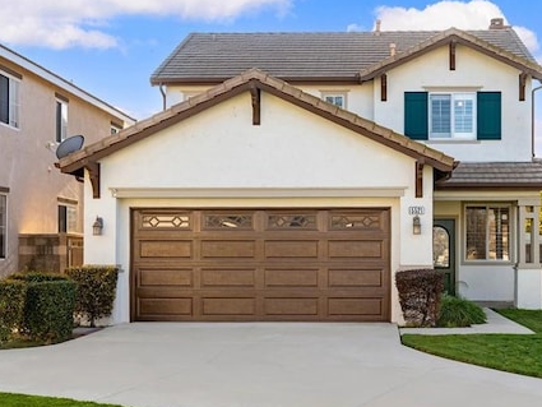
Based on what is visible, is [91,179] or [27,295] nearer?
[27,295]

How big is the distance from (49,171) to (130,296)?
850 centimetres

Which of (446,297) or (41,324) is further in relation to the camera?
(446,297)

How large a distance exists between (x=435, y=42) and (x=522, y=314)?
7.09 meters

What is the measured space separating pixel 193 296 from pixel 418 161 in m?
5.22

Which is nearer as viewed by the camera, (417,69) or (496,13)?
(417,69)

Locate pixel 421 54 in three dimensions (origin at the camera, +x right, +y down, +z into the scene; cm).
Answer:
(386, -383, 1862)

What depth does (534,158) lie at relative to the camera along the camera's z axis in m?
18.5

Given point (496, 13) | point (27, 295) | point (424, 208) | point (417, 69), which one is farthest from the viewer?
point (496, 13)

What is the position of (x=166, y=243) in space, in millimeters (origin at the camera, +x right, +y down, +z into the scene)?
(-2098, 796, 14875)

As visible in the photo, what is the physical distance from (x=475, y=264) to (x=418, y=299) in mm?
5560

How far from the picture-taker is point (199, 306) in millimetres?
14779

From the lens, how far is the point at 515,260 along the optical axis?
59.5 feet

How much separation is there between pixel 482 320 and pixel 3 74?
43.9ft

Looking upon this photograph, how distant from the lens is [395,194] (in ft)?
46.6

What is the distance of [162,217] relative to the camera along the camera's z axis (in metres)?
15.0

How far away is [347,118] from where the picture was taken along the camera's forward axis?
13959 mm

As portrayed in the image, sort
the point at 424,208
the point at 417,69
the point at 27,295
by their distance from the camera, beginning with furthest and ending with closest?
the point at 417,69 > the point at 424,208 > the point at 27,295

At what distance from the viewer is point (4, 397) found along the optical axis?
8236 mm

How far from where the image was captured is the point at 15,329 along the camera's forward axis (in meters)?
12.7

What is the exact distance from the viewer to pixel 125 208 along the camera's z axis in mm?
14947

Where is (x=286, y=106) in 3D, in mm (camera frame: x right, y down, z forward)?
(304, -1909, 14433)

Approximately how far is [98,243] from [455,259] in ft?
29.6
